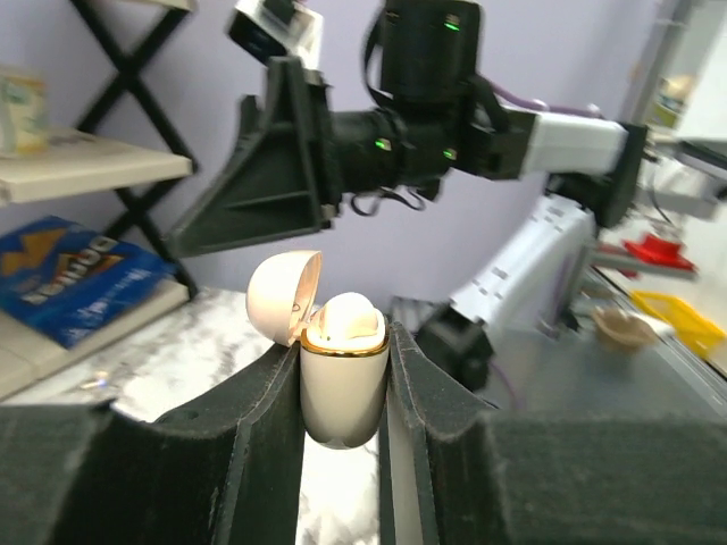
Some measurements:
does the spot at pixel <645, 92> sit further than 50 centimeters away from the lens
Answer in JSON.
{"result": true}
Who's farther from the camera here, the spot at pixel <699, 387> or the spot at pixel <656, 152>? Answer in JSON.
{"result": "spot at pixel <699, 387>"}
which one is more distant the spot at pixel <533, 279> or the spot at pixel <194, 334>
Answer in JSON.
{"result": "spot at pixel <194, 334>"}
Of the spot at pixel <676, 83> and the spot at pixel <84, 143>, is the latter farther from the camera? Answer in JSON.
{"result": false}
